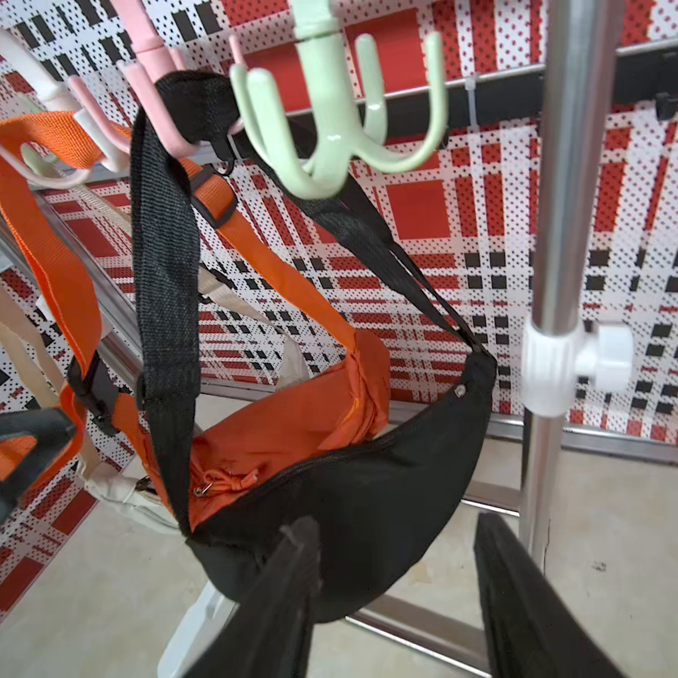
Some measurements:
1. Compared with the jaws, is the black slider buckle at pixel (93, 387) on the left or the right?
left
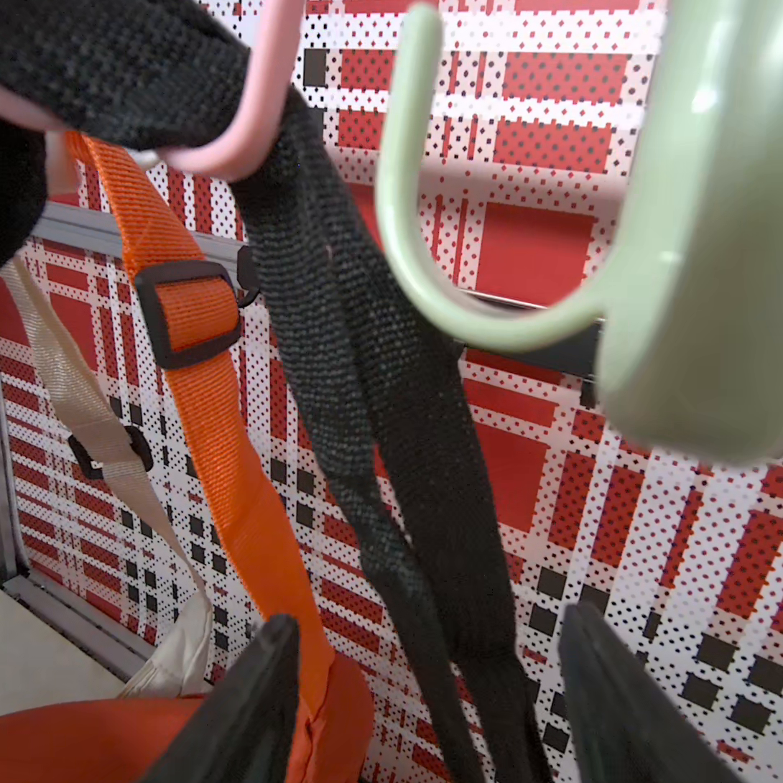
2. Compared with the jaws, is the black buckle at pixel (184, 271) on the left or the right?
left
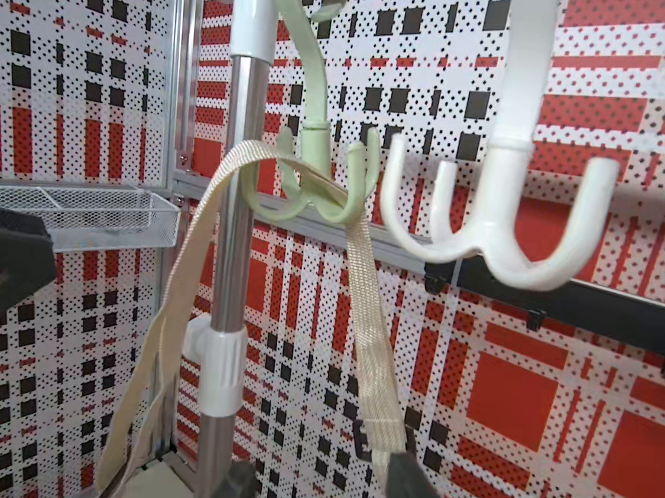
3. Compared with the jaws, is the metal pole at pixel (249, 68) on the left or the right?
left
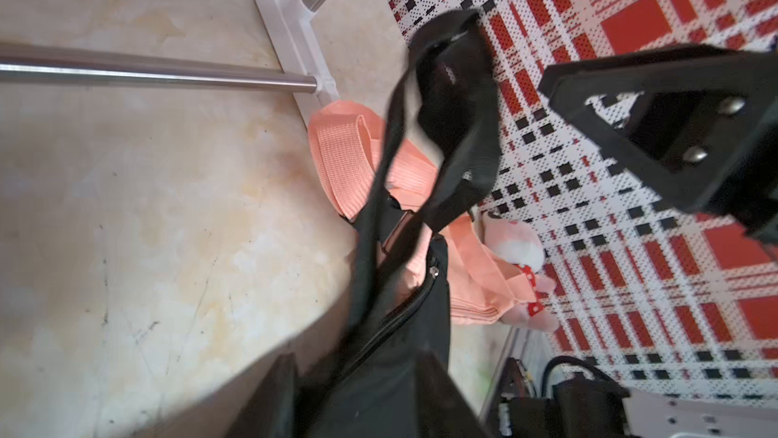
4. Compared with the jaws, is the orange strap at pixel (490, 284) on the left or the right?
right
